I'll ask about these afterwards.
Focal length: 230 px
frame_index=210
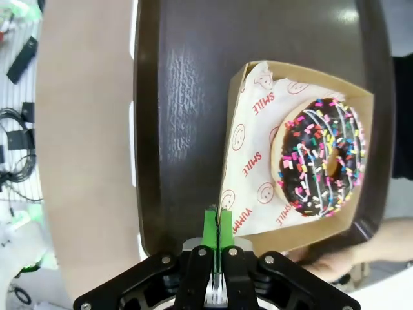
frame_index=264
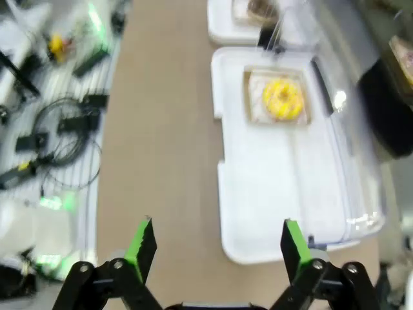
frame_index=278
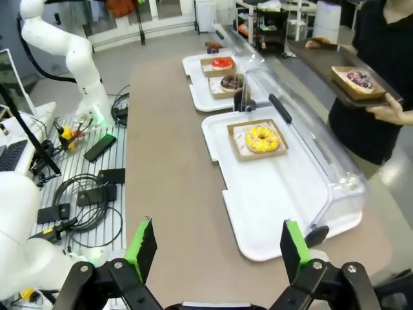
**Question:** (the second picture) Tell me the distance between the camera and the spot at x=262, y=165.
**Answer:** 45.1 cm

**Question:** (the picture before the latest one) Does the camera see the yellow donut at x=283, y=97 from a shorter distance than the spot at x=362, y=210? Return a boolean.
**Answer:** false

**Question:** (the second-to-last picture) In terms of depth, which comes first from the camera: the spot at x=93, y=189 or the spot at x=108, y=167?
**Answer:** the spot at x=108, y=167

